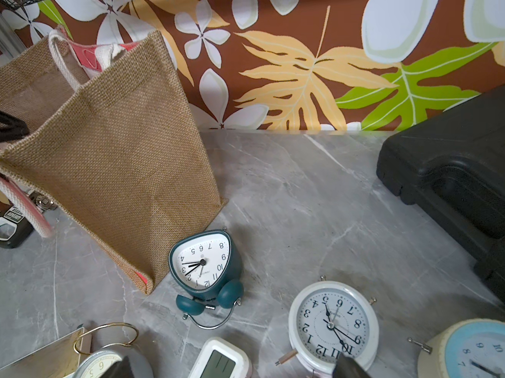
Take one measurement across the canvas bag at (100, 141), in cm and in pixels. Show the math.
Physical span: about 17.6 cm
Endpoints: (53, 200), (169, 57)
Apparent span = sqrt((169 - 53)^2 + (200 - 57)^2) = 184 px
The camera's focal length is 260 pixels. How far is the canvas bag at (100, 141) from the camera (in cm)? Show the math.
Depth = focal length * physical span / apparent span = 260 * 17.6 / 184 = 24.9 cm
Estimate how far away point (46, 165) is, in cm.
23.3
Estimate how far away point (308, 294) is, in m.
0.268
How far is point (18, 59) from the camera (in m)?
0.333
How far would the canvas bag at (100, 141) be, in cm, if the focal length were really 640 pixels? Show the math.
Depth = focal length * physical span / apparent span = 640 * 17.6 / 184 = 61.2 cm
